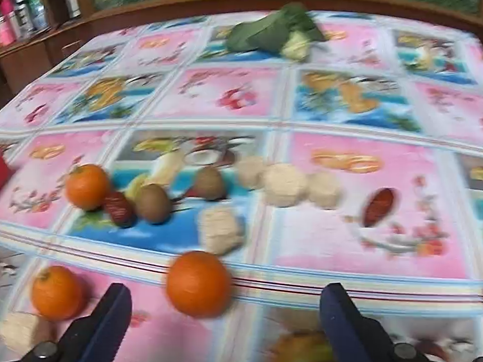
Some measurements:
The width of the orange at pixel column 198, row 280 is 3 cm.
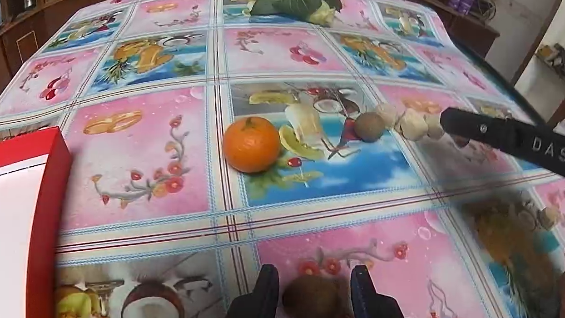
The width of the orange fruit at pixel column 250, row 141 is 3 cm.
